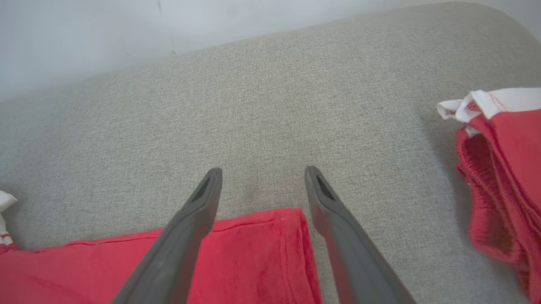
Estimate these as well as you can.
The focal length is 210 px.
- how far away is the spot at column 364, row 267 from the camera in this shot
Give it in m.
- 0.060 meters
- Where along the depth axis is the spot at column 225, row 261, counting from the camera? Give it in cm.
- 14.8 centimeters
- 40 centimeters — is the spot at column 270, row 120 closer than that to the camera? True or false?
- True
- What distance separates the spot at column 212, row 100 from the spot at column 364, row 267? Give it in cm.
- 20.9 centimeters
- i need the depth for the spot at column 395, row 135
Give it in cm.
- 17.5 centimeters
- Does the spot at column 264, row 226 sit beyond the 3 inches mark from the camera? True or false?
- True
